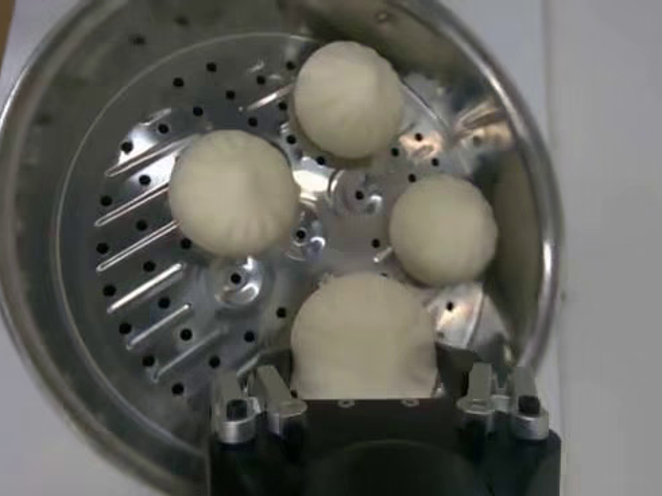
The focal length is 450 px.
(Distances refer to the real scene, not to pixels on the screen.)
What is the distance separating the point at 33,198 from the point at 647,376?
507 millimetres

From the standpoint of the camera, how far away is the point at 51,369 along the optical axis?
0.614 feet

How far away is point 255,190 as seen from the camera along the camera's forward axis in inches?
9.61

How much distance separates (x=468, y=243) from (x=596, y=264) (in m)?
0.294

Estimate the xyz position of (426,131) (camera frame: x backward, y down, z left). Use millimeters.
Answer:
(-323, -85, -70)

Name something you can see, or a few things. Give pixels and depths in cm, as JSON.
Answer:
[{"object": "perforated tray", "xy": [170, 285], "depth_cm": 26.6}]

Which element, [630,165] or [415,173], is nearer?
[415,173]

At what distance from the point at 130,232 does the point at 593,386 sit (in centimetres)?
47.2

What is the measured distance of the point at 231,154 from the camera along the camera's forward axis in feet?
0.805

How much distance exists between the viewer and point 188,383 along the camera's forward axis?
25.9 cm

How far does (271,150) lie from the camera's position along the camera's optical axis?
0.260m

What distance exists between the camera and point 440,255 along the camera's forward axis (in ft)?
0.909

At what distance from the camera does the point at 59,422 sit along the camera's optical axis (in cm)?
36.6

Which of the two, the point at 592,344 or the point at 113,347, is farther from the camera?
the point at 592,344

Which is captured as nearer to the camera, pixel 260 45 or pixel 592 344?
pixel 260 45

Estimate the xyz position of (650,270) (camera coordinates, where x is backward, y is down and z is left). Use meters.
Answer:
(-0.424, 0.022, -0.316)

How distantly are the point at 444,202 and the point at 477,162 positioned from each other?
0.052m

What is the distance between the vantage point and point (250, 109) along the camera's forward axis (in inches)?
11.94
